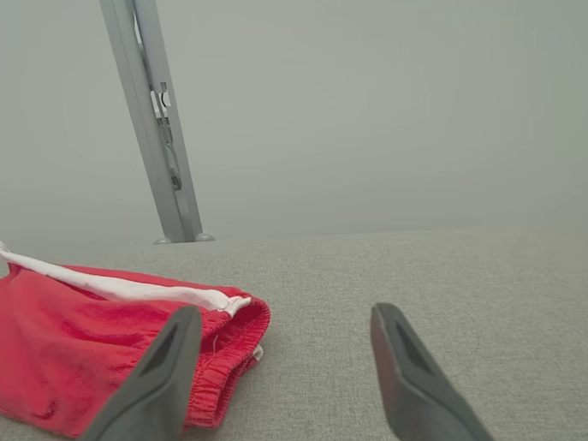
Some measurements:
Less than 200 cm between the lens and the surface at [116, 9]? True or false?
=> True.
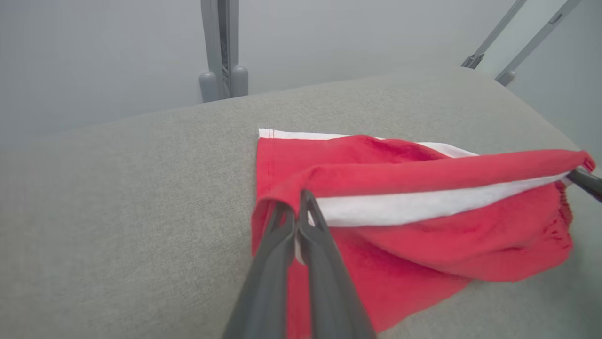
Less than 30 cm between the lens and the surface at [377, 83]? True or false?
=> False.
